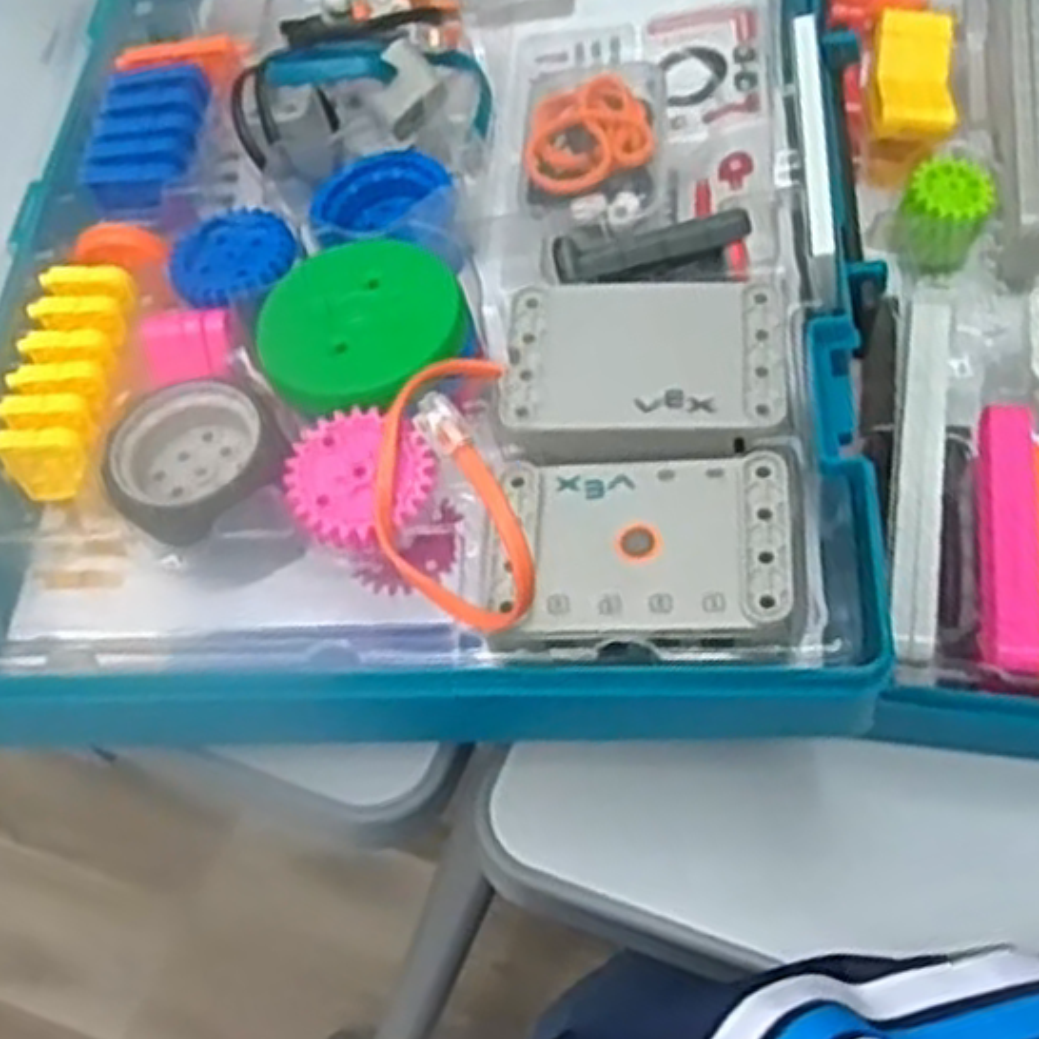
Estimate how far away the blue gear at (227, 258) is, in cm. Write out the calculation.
Endpoints: (169, 256), (299, 256)
Actual size ≈ 4.0 cm
Size in the image = 299 - 169 = 130 px
Focal length ≈ 1340 px
Depth = focal length * actual size / size in the image = 1340 * 4.0 / 130 = 41.2 cm
